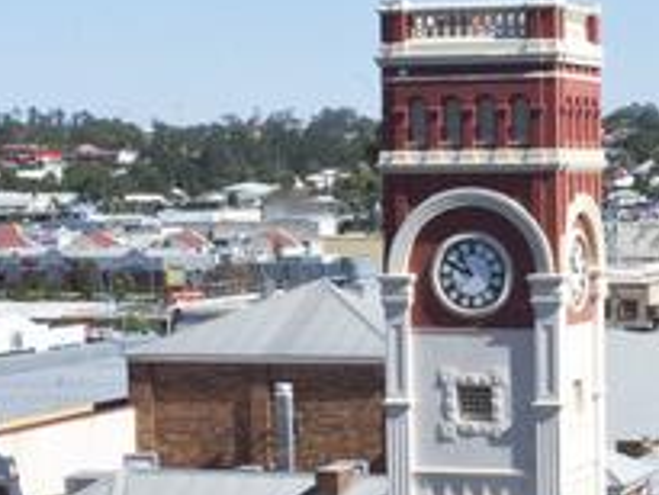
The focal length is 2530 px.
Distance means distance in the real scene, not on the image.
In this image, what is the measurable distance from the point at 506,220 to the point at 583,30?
333 cm

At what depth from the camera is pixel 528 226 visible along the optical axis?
1510 inches

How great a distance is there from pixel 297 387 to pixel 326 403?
2.62 ft

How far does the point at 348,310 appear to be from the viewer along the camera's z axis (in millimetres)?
58278

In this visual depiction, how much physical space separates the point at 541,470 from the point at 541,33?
6.63 m

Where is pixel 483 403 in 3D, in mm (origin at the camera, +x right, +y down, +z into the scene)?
(2376, 2405, 38967)

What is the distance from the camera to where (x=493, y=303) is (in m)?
38.8

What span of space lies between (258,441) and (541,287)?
21.3 m

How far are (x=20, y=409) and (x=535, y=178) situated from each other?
916 inches

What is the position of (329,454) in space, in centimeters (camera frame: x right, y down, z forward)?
(0, 470, 5740)

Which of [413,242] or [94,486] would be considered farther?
[94,486]

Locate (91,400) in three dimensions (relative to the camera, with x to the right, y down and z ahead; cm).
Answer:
(-569, 367, 6124)

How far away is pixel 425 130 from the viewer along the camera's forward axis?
3918 cm

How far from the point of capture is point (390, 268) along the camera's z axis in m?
39.5

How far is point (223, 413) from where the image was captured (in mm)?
58832

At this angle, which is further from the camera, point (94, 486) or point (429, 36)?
point (94, 486)

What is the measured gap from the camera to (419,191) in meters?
39.2

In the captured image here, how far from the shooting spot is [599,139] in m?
39.8

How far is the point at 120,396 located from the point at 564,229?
25469mm

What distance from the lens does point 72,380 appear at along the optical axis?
220ft
